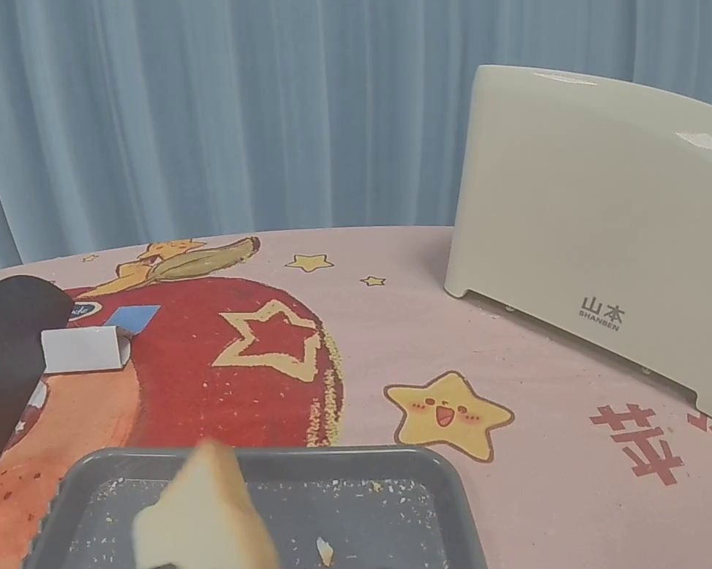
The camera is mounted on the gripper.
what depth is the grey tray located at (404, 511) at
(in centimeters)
12.2
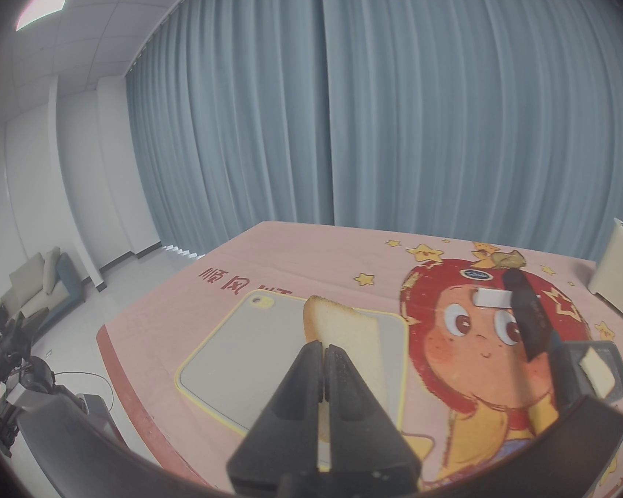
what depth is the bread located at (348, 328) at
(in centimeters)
10.9
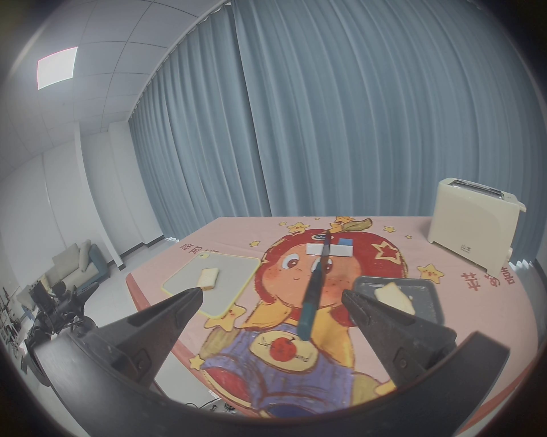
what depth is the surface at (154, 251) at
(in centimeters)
248.3
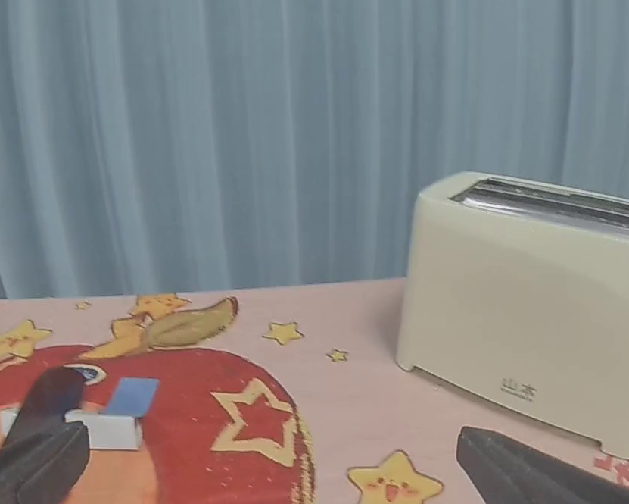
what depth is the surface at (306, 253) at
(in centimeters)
102.1
